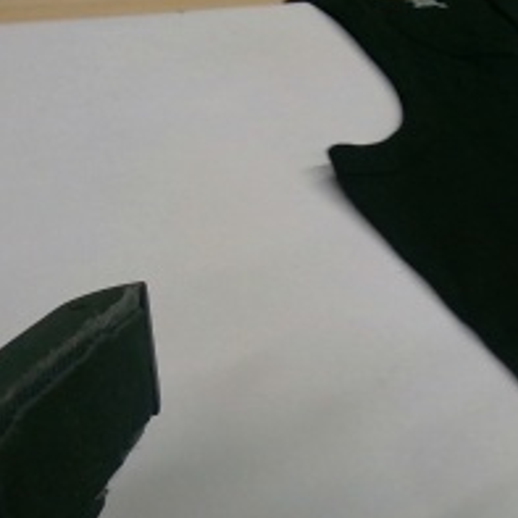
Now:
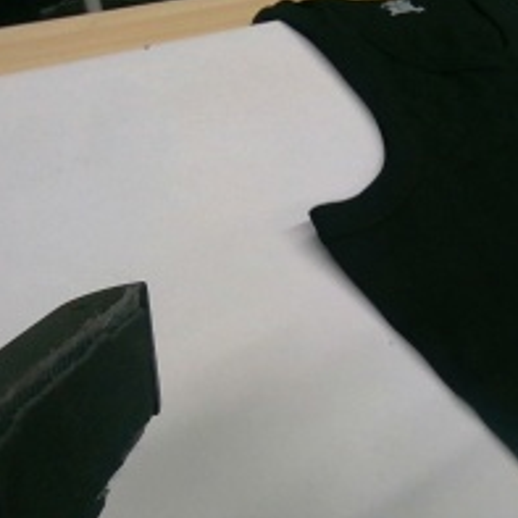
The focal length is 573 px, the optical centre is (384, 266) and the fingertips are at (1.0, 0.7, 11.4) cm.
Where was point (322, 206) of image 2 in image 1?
[340, 146]
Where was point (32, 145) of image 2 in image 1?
[66, 78]
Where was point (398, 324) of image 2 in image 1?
[407, 255]
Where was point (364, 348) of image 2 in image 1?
[374, 278]
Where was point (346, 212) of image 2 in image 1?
[364, 156]
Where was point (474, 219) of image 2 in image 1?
[486, 176]
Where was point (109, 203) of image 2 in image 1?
[135, 133]
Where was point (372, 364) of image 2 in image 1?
[380, 288]
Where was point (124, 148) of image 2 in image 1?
[154, 89]
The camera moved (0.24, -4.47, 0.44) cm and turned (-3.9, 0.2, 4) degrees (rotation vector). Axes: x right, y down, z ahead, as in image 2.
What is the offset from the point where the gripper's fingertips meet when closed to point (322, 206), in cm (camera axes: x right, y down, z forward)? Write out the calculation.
Match in image 1: (340, 146)
Lens distortion: small
Corrected for the turn = (340, 146) rotated by (3.9, -0.2, -4) degrees = (327, 108)
Disparity in y = 108 - 206 = -98 px
Pixels from centre = 108 - 266 = -158 px
Depth = (focal length * move down - pixels from centre * move ahead) / disparity = (573 * (-4.47) - (-158) * 0.44) / (-98) = (-2561.31 - (-69.52)) / (-98) = -2491.79 / (-98) = 25.4 cm
Right of the camera = (x - centre x) * depth / focal length = (322 - 384) * 25.4 / 573 = -2.7 cm
Down from the camera = (y - centre y) * depth / focal length = (206 - 266) * 25.4 / 573 = -2.7 cm
From the fingertips = (right, down, depth) - fingertips = (-2.7, -2.7, 25.4) - (1.0, 0.7, 11.4) = (-3.7, -3.4, 14.0) cm
Is that point where the fingertips would close? no
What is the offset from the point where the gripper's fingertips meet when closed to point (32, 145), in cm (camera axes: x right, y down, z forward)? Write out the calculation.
Match in image 1: (66, 78)
Lens distortion: small
Corrected for the turn = (66, 78) rotated by (3.9, -0.2, -4) degrees = (42, 57)
Disparity in y = 57 - 145 = -88 px
Pixels from centre = 57 - 266 = -209 px
Depth = (focal length * move down - pixels from centre * move ahead) / disparity = (573 * (-4.47) - (-209) * 0.44) / (-88) = (-2561.31 - (-91.96)) / (-88) = -2469.35 / (-88) = 28.1 cm
Right of the camera ≈ -17.4 cm
Down from the camera ≈ -6.0 cm
From the fingertips = (right, down, depth) - fingertips = (-17.4, -6.0, 28.1) - (1.0, 0.7, 11.4) = (-18.4, -6.7, 16.7) cm
Is that point where the fingertips would close? no
